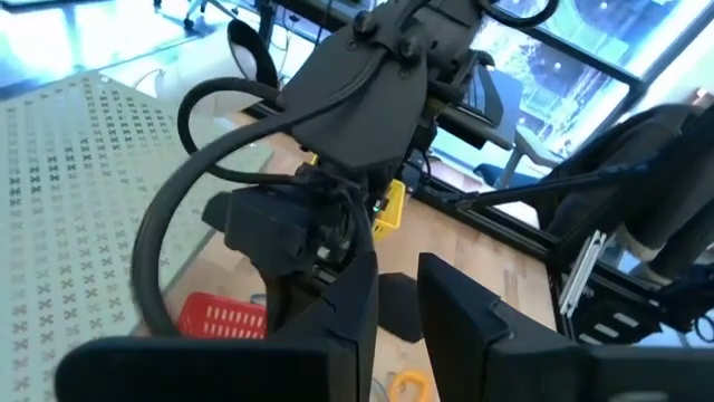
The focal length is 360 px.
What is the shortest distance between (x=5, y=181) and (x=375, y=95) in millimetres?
284

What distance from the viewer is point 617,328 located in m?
0.683

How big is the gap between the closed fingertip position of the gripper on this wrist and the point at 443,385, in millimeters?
37

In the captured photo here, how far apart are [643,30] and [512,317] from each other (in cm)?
337.0

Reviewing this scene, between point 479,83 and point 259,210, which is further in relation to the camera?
point 479,83

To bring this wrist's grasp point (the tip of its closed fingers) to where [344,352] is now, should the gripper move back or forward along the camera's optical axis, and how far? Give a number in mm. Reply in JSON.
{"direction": "back", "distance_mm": 67}

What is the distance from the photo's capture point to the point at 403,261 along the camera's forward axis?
545 mm

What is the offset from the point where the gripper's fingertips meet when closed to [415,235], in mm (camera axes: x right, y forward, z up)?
(82, 490, -31)

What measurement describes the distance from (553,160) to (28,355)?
1.192 metres

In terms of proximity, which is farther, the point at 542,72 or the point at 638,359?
the point at 542,72

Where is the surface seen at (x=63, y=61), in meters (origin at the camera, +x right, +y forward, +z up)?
(-1.697, 2.038, 0.814)

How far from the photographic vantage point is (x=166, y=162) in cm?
33.0

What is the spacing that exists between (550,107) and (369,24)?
11.137 feet

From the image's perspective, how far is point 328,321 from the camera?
6.5cm

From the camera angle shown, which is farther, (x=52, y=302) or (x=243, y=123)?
(x=243, y=123)

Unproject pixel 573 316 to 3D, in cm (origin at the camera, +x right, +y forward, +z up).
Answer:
(41.7, 69.8, -21.8)

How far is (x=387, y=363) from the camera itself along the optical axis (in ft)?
1.381

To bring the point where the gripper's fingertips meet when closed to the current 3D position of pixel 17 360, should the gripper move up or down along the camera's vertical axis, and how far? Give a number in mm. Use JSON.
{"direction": "down", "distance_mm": 64}

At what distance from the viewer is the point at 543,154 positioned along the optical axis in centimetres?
111.1

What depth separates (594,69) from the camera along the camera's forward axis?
9.080 ft

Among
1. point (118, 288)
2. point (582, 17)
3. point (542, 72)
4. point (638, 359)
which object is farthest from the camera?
point (542, 72)

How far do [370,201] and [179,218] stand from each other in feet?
0.541

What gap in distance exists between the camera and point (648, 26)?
2.480 metres

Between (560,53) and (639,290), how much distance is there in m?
2.690

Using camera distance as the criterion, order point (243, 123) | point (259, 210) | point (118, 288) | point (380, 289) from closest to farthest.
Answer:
1. point (259, 210)
2. point (380, 289)
3. point (118, 288)
4. point (243, 123)

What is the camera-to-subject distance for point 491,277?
1.943ft

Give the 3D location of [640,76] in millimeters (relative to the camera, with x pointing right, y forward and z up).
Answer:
(2091, 2658, 954)
